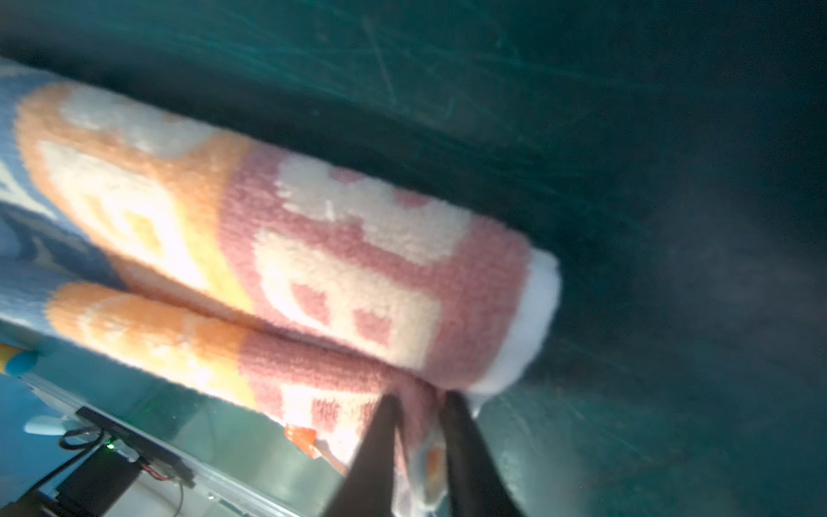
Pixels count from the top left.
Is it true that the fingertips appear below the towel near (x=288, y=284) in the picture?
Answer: Yes.
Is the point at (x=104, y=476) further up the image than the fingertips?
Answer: No.
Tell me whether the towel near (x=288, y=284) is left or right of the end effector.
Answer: Left.
